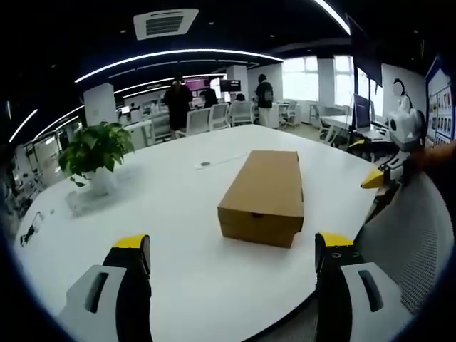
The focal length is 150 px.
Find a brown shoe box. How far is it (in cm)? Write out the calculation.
Pixel: (262, 197)
Endpoints: (221, 199), (303, 199)
Span in pixels = 303 - 221 = 82 px
Actual span ~ 15.6 cm
Depth = focal length * actual span / span in pixels = 150 * 15.6 / 82 = 28.5 cm
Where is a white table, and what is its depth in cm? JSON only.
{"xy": [178, 214], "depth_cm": 38.1}
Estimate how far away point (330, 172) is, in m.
0.512
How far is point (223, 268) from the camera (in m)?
0.241
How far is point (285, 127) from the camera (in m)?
4.482
